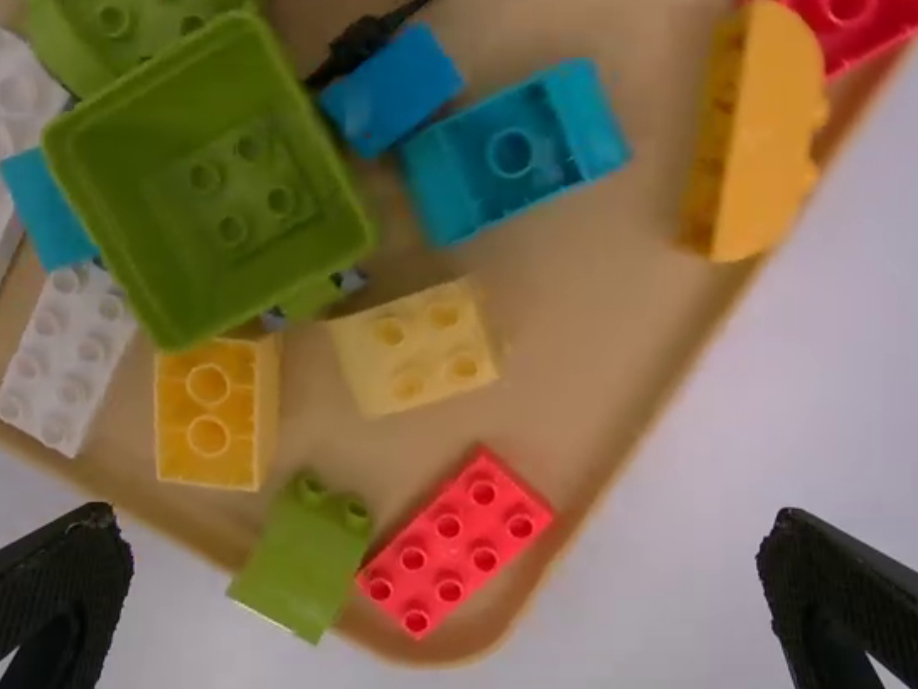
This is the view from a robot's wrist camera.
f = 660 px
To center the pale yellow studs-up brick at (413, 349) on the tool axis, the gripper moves 0.01 m left and 0.02 m down.
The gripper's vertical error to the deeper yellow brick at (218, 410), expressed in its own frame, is 0.04 m down.
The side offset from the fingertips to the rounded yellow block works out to 0.08 m right.
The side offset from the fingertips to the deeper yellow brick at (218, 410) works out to 0.07 m left.
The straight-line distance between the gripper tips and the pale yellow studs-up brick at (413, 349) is 0.10 m.
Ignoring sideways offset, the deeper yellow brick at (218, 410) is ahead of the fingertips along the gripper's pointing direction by 0.10 m.
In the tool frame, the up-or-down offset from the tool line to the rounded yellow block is 0.04 m up.
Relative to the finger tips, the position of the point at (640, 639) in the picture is lower.
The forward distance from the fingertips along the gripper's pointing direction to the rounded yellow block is 0.09 m.
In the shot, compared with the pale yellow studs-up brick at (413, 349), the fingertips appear lower.
